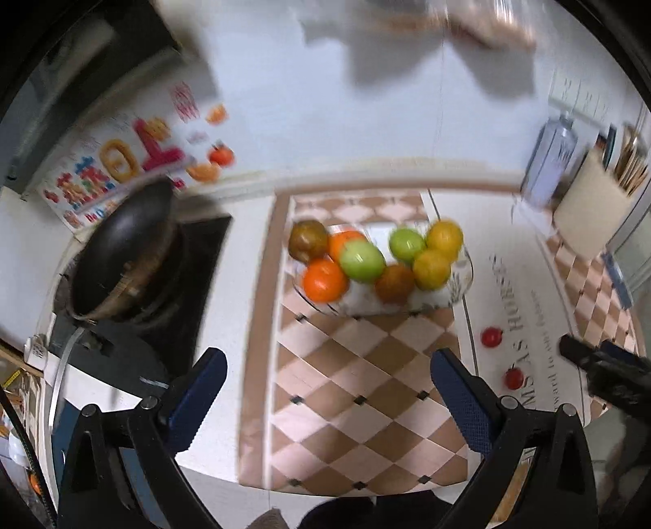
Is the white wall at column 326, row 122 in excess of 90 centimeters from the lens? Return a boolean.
false
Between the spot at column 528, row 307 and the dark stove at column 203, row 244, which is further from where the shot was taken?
the dark stove at column 203, row 244
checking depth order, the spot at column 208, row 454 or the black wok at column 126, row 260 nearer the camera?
the spot at column 208, row 454
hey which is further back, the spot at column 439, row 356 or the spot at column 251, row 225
the spot at column 251, row 225
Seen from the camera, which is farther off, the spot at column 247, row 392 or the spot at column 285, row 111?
the spot at column 285, row 111
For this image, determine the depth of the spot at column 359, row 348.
roughly 32.8 centimeters
